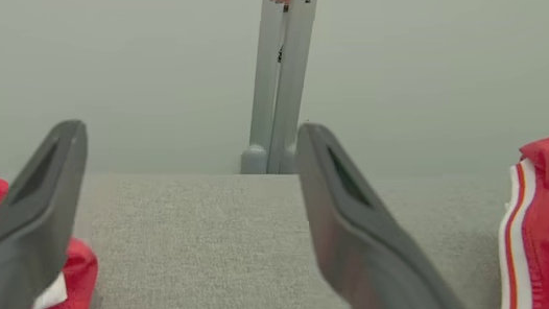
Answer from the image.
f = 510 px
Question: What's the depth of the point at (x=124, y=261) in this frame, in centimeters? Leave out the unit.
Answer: 34.3

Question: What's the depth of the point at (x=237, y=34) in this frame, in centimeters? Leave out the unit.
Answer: 71.6

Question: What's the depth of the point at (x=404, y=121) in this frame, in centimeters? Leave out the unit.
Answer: 84.6

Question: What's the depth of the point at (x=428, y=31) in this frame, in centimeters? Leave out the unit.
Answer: 78.0

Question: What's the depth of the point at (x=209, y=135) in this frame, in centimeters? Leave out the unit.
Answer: 78.1

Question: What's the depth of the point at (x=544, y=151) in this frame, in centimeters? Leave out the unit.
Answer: 35.2

